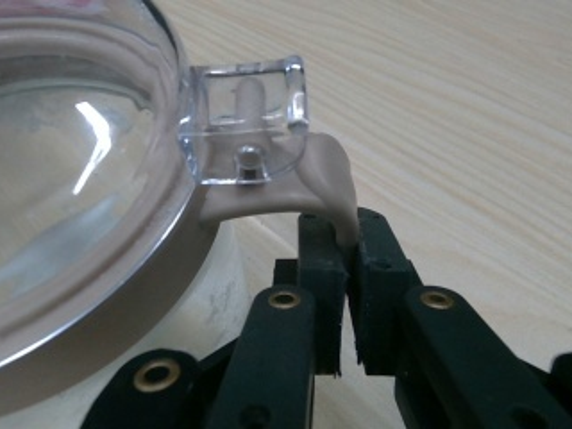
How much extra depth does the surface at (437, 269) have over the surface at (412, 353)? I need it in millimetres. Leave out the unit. 84
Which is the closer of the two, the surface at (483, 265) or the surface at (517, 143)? surface at (483, 265)
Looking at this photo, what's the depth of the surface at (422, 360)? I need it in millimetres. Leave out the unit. 61
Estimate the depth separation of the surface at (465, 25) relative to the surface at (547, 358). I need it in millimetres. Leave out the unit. 116
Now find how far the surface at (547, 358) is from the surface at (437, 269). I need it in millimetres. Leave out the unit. 48
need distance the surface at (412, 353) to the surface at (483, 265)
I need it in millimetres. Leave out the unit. 102
